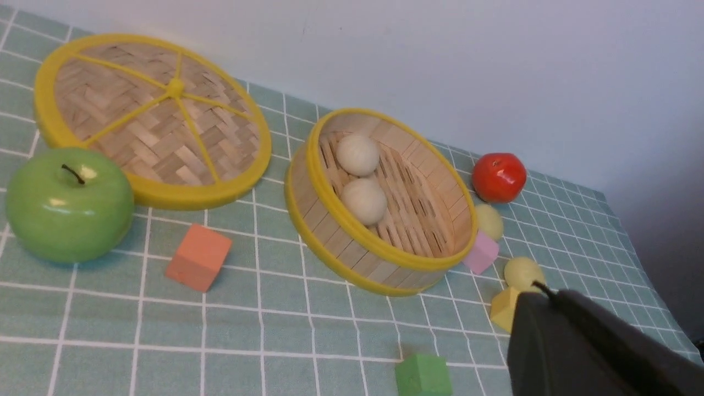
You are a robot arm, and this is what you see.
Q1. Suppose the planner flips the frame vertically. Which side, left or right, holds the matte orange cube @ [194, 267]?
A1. Left

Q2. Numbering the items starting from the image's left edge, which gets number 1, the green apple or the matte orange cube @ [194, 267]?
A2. The green apple

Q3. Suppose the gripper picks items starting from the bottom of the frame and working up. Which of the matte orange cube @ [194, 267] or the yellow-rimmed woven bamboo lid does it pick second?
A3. The yellow-rimmed woven bamboo lid

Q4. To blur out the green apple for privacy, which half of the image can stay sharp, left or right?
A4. Right

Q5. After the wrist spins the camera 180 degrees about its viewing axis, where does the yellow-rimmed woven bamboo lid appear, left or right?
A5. Right

